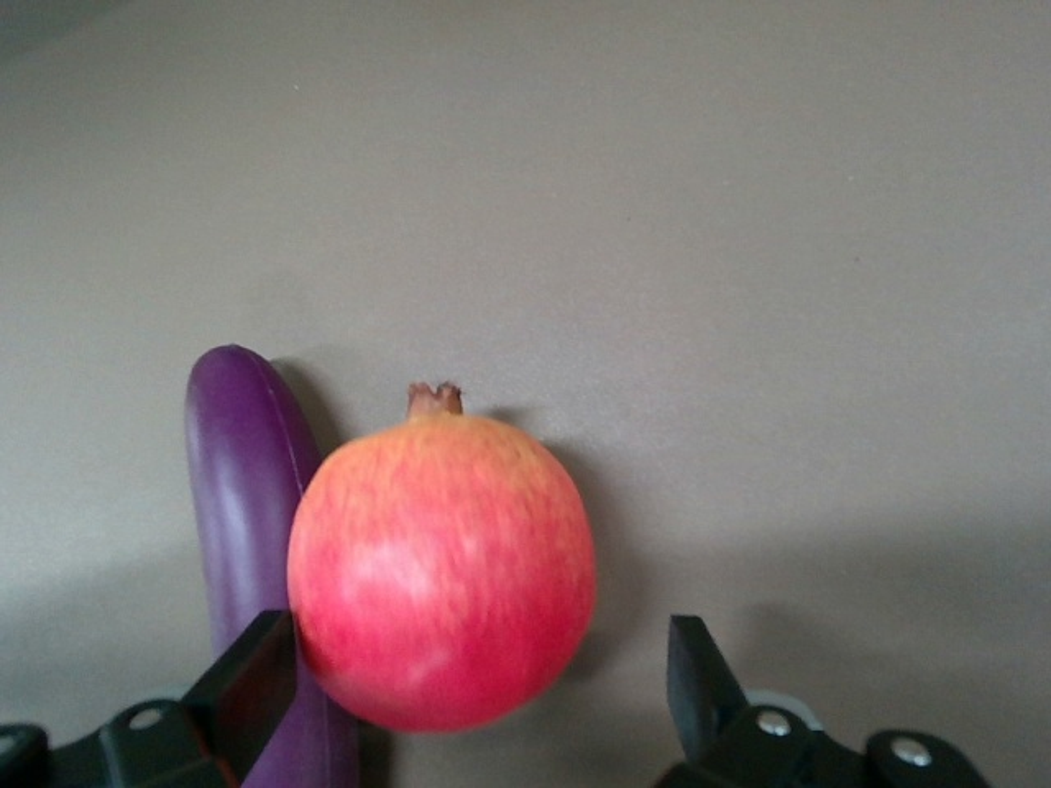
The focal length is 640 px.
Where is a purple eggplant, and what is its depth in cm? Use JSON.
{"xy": [253, 452], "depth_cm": 19.3}
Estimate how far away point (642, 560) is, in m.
0.189
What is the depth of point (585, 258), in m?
0.209
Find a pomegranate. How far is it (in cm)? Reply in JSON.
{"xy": [444, 554], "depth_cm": 13.6}
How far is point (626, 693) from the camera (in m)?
0.184
